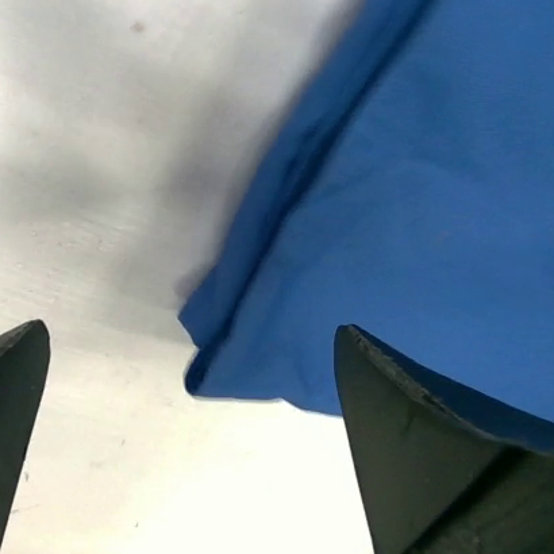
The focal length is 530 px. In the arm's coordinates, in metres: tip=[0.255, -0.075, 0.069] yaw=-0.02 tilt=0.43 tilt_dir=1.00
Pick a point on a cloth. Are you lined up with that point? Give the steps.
Cloth: at (446, 199)
Where the gripper would land: (163, 242)
Offset right in the image ≈ 0.103 m
Offset up in the image ≈ 0.016 m
Image right, in the arm's axes = (cos(yaw), sin(yaw)) = (cos(-0.02), sin(-0.02)) = (1.000, -0.020)
Image up, in the arm's axes = (-sin(yaw), cos(yaw)) = (0.020, 1.000)
Move = offset right × image right + offset up × image up = 0.103 × (1.000, -0.020) + 0.016 × (0.020, 1.000) = (0.103, 0.014) m
New position = tip + move = (0.255, -0.075) + (0.103, 0.014) = (0.358, -0.061) m
Length of the move = √(0.103² + 0.014²) = 0.104 m
Lined up (within 0.02 m)? 0.104 ≥ 0.02, so no
